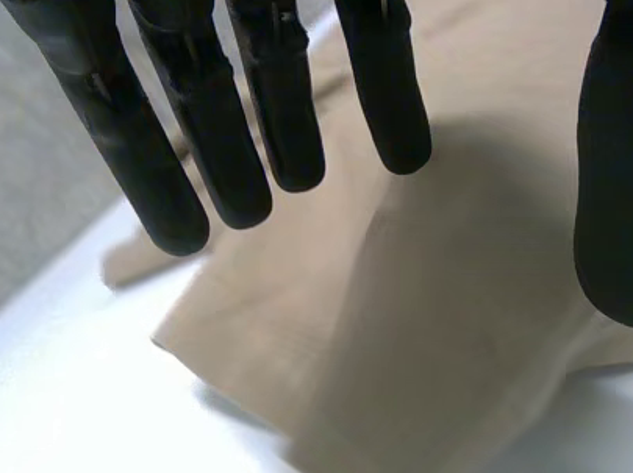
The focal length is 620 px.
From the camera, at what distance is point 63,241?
69.4 cm

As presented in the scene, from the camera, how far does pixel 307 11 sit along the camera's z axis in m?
0.795

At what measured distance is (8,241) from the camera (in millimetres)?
669

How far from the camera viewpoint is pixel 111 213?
0.693m

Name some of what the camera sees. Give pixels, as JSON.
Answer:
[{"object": "leg hem", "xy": [335, 442]}]

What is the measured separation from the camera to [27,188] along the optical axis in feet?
2.205
